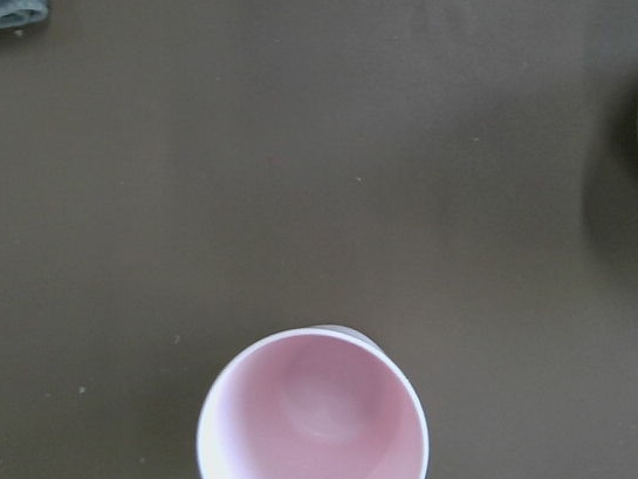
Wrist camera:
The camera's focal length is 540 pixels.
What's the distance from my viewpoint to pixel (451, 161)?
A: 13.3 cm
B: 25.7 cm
B: 25.7 cm
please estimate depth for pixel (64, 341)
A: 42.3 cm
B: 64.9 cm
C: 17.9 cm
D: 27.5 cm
D: 27.5 cm
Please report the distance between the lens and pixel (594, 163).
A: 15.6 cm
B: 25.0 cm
B: 25.0 cm
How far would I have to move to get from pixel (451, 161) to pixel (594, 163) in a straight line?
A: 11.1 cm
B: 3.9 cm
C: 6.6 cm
C: 6.6 cm
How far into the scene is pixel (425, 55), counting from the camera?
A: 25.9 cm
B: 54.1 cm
A: 25.9 cm
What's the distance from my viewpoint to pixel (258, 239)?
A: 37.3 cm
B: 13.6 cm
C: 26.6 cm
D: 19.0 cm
C: 26.6 cm
